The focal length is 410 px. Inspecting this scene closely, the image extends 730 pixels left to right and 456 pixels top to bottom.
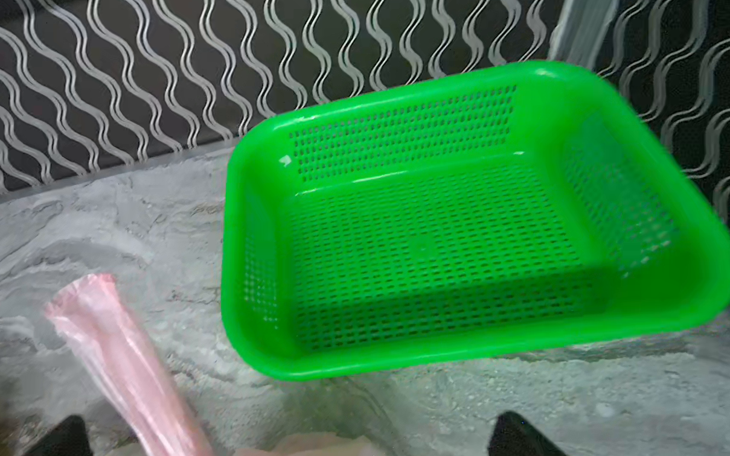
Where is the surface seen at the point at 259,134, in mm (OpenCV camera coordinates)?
(-121, -99, 438)

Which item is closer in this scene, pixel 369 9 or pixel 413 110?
pixel 413 110

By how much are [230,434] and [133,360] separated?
19.8 cm

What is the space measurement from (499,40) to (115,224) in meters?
0.585

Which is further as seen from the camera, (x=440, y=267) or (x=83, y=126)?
(x=83, y=126)

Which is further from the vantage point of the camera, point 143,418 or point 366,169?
point 366,169

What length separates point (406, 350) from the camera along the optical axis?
0.307 meters

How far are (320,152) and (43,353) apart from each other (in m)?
0.385

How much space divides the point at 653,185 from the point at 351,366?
0.939 ft

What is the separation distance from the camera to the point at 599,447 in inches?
14.54

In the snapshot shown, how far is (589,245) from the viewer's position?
0.451 m

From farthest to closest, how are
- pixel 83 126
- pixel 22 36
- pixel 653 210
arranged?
pixel 83 126 → pixel 22 36 → pixel 653 210

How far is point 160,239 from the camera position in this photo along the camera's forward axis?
48.7 centimetres

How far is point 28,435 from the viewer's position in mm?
366

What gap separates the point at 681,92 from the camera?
477mm

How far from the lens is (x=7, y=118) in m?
0.479

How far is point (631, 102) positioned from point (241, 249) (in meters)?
0.497

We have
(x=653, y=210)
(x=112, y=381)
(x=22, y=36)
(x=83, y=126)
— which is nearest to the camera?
(x=112, y=381)

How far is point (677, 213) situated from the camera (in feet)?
1.181

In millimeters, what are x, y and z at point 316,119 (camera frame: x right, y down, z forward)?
(-58, -114, 447)

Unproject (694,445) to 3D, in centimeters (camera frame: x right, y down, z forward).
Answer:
(24.9, 15.5, 37.1)

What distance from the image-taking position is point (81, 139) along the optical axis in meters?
0.534

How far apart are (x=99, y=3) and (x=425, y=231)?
1.467 ft
